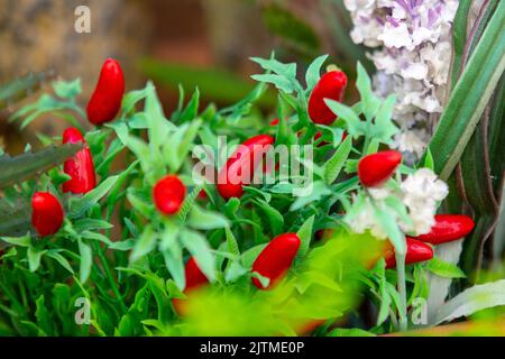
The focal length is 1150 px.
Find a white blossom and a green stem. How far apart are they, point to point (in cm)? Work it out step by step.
White blossom: pixel (422, 200), depth ≈ 50.1 cm
Green stem: pixel (402, 291), depth ≈ 53.6 cm
Gap across the image ≈ 4.3 cm
Depth gap = 53.6 - 50.1 = 3.5 cm
Straight-line distance = sqrt(gap across the image^2 + depth gap^2) = sqrt(4.3^2 + 3.5^2) = 5.5 cm
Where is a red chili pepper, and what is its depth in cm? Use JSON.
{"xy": [107, 94], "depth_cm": 59.1}
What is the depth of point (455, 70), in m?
0.582
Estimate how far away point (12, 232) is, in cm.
53.1
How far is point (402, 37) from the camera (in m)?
0.570
